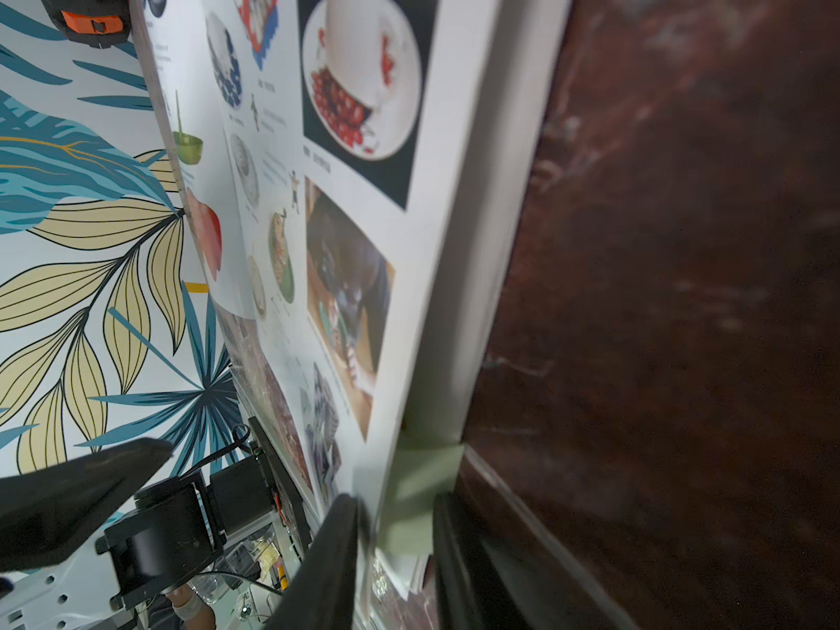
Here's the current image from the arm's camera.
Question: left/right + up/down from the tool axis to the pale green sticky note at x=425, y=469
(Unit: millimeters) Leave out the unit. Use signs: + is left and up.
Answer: -7, +17

